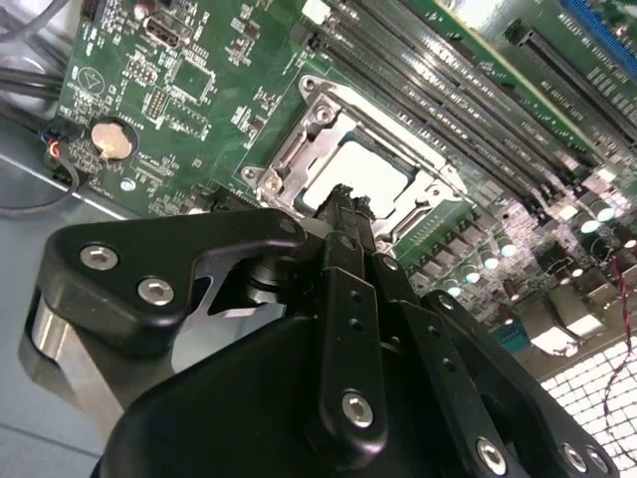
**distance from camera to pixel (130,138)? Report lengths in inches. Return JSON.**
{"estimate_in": 7.7}

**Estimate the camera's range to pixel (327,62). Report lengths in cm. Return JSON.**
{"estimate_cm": 17.2}

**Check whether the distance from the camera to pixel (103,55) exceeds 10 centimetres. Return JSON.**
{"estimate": true}

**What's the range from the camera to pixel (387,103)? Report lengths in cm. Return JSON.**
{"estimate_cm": 17.9}

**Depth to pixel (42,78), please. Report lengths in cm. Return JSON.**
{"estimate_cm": 19.6}

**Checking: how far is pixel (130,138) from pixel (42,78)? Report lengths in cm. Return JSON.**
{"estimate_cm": 5.5}

